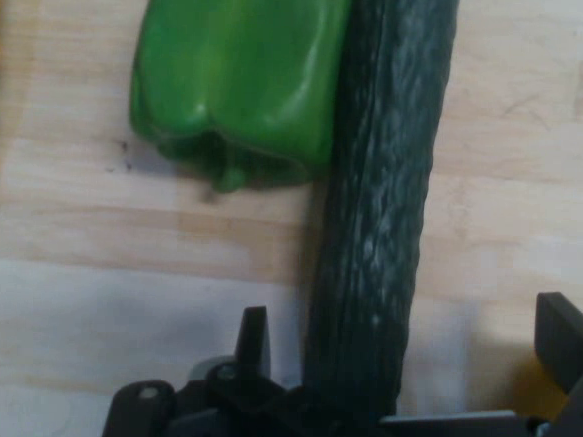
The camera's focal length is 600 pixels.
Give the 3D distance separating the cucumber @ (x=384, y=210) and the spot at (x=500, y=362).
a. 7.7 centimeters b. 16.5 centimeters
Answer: a. 7.7 centimeters
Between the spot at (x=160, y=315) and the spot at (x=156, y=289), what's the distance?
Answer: 1.0 centimeters
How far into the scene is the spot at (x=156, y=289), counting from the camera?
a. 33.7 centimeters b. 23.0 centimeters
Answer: b. 23.0 centimeters
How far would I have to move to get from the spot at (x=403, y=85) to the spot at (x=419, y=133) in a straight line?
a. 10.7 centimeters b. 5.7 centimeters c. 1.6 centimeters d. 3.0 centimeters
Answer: c. 1.6 centimeters
